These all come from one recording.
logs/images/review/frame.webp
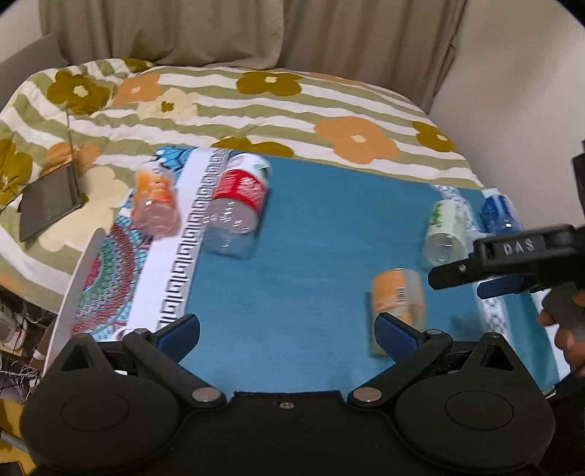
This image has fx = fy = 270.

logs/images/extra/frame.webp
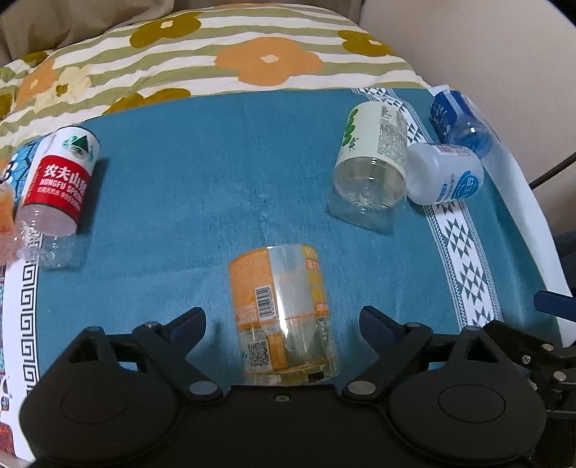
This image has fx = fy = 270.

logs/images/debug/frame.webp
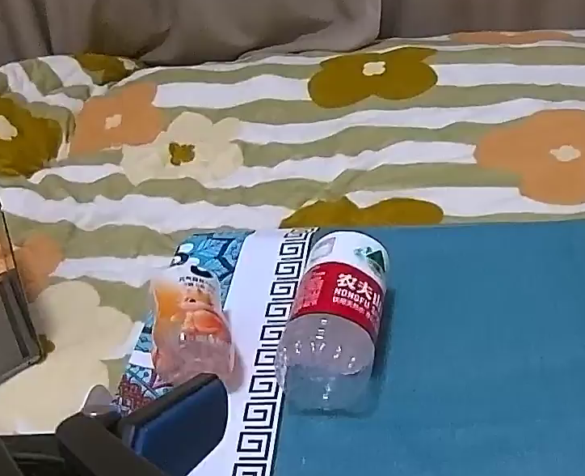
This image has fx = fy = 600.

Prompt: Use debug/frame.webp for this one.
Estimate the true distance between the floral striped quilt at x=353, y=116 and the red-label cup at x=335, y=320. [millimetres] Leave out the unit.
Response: 769

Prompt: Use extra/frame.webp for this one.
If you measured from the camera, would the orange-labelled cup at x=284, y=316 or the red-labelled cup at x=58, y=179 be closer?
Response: orange-labelled cup

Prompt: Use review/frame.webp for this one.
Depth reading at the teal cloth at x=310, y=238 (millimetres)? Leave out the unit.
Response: 343

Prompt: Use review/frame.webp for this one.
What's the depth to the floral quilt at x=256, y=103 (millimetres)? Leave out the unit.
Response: 856

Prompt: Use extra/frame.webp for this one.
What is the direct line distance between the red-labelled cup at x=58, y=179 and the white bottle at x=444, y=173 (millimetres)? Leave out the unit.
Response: 323

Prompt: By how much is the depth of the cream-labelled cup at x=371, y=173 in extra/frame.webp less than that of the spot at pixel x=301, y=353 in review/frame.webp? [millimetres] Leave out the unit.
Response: 75

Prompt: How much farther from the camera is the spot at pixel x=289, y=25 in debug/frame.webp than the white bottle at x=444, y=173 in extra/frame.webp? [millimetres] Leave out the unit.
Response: 1251

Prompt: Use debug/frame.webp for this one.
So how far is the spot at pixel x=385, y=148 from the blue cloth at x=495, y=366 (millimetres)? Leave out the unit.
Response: 650

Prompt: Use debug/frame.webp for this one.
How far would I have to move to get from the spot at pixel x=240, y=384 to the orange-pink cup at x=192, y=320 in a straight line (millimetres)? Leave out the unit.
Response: 61

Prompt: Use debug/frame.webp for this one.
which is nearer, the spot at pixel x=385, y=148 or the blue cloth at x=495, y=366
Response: blue cloth at x=495, y=366

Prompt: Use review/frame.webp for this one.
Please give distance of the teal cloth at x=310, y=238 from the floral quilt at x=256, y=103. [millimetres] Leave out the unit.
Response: 738

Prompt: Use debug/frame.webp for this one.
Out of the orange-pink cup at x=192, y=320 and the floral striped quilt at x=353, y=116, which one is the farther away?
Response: floral striped quilt

